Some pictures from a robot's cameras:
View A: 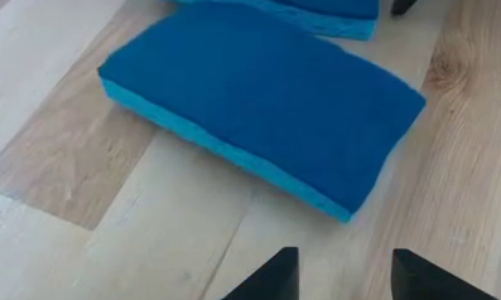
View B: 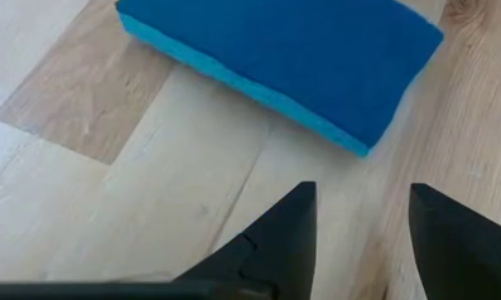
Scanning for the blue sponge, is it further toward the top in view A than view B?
no
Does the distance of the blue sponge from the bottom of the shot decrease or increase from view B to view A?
decrease
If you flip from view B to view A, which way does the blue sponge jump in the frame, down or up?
down
